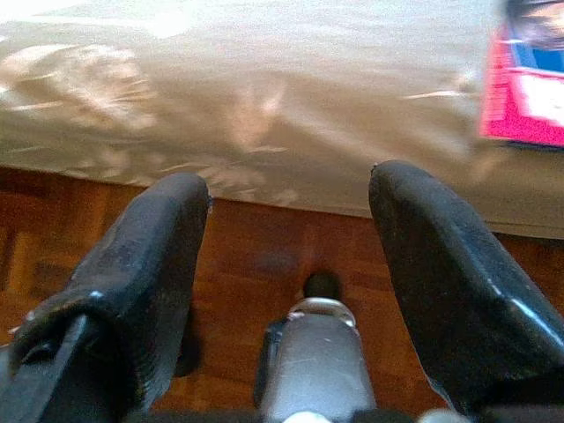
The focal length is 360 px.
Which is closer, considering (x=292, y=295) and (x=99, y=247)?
(x=99, y=247)

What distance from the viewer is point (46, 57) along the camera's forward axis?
1.005 ft

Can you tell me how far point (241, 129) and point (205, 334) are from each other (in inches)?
19.96

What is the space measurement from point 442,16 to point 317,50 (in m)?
0.111

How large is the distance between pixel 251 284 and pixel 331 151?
0.431 m

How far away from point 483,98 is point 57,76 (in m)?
0.371

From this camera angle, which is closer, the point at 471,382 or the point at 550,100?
the point at 471,382

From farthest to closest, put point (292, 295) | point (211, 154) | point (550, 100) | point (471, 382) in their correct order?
1. point (292, 295)
2. point (211, 154)
3. point (550, 100)
4. point (471, 382)

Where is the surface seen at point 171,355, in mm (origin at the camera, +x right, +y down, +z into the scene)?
(-22, 30, 71)

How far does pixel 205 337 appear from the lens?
709mm

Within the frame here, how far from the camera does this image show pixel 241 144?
36.6 centimetres

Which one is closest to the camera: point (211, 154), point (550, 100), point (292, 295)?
point (550, 100)

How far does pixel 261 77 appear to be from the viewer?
30.4 cm

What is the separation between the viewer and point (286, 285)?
705mm

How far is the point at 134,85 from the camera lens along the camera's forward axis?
314 mm

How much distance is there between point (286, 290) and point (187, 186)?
25.32 inches

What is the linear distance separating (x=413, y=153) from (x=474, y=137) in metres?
0.052

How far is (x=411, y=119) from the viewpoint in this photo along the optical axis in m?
0.310

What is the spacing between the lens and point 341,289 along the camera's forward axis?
27.51 inches

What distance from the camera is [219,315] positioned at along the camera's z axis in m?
0.710

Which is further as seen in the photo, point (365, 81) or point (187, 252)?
point (365, 81)

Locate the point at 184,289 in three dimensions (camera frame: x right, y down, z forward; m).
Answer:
(-0.020, 0.018, 0.076)

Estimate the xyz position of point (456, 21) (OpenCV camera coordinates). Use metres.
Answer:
(0.151, -0.159, 0.296)
